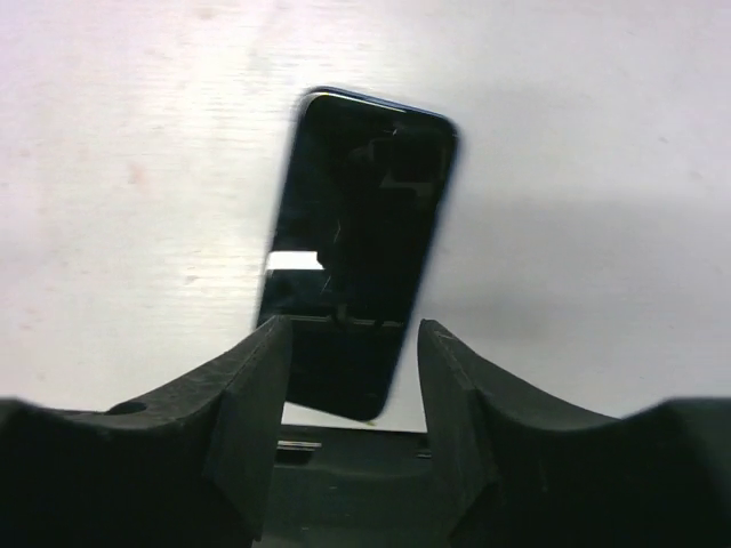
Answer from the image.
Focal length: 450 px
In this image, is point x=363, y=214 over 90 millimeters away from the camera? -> yes
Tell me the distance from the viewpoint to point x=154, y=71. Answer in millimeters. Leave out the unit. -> 196
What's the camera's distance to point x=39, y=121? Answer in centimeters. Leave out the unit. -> 20.5
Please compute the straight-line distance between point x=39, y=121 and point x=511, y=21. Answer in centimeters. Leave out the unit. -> 21.4
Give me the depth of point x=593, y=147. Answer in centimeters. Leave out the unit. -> 18.9
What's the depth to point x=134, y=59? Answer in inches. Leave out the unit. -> 7.7
